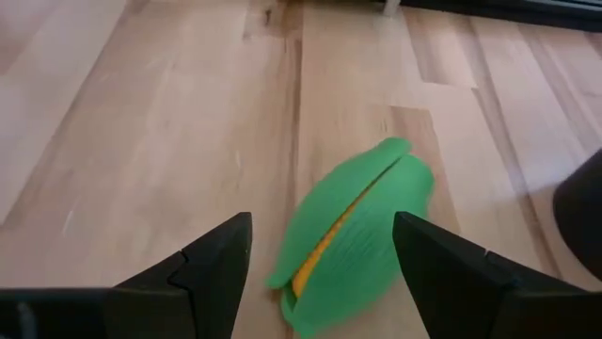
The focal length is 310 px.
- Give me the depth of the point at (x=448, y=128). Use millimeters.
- 210 millimeters
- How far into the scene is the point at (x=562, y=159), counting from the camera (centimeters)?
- 20.7 centimeters
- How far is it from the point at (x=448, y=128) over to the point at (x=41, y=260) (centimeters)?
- 24.2 centimeters
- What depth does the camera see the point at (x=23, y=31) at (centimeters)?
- 21.0 centimeters
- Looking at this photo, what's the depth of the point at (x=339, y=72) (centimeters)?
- 22.6 centimeters
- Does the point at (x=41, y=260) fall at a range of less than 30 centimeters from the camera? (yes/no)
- yes
